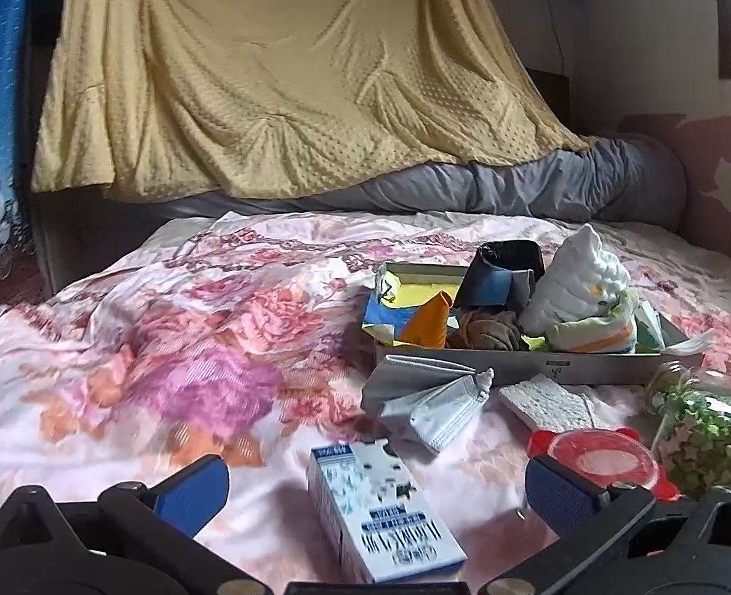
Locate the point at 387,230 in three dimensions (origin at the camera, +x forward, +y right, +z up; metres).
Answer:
(0.984, 0.046, 0.144)

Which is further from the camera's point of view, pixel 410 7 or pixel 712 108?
pixel 410 7

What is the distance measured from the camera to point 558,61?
177.5 centimetres

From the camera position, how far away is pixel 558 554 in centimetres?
6.5

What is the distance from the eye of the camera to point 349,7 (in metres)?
1.343

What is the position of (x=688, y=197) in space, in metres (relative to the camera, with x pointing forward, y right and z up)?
(1.203, 1.038, 0.357)

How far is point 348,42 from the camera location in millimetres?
1339

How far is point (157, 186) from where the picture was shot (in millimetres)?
1125

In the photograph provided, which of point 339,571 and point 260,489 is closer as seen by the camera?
point 339,571

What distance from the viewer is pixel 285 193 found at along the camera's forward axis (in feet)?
3.791

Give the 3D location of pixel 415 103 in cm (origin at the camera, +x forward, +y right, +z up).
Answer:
(128.1, 14.2, 57.8)

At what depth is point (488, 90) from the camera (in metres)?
1.239

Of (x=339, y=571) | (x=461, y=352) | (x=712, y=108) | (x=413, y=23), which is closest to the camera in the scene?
(x=339, y=571)

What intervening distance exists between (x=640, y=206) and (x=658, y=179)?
0.113m

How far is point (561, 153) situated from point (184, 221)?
105.1 cm

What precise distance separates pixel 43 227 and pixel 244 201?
0.683 m

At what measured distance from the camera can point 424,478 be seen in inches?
11.73

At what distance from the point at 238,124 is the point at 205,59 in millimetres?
291

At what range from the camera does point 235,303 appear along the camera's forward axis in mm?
556

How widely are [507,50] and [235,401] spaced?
5.106 feet

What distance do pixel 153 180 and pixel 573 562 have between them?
1.278 meters

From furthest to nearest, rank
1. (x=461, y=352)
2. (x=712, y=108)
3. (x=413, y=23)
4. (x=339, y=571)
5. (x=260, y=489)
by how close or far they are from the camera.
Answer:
(x=413, y=23), (x=712, y=108), (x=461, y=352), (x=260, y=489), (x=339, y=571)

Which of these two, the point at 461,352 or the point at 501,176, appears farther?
the point at 501,176
